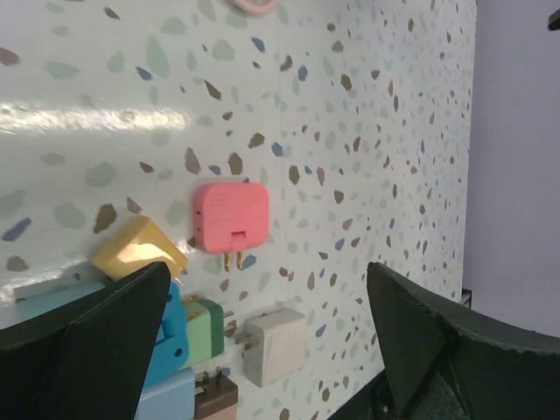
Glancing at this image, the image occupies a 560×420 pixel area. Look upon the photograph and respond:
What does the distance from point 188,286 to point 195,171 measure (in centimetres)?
9.1

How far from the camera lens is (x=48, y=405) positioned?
0.071 meters

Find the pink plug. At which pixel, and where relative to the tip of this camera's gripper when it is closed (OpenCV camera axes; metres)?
(231, 216), offset (-0.035, -0.021, 0.122)

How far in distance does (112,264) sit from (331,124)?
0.852ft

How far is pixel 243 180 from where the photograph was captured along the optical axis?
29.6 cm

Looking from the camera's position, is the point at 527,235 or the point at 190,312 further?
the point at 527,235

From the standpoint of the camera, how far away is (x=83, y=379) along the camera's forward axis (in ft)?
0.275

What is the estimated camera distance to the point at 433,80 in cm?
52.9

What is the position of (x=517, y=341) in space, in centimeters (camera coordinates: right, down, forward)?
(4.5, 2.5, 6.5)

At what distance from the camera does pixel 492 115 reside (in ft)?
2.161

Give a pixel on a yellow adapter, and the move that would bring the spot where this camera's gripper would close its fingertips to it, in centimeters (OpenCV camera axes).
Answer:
[141, 249], offset (-8.2, -0.1, 6.4)

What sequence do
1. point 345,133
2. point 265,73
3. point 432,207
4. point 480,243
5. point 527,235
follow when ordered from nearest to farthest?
point 265,73
point 345,133
point 432,207
point 527,235
point 480,243

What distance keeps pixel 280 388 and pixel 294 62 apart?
1.079ft

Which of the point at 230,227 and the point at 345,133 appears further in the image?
the point at 345,133

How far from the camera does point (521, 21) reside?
1.984ft

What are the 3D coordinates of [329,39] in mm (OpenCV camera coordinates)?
(46, -180, 353)

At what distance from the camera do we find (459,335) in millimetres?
73

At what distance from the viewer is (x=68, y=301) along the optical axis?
0.623 feet

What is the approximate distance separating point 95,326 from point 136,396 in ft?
0.135
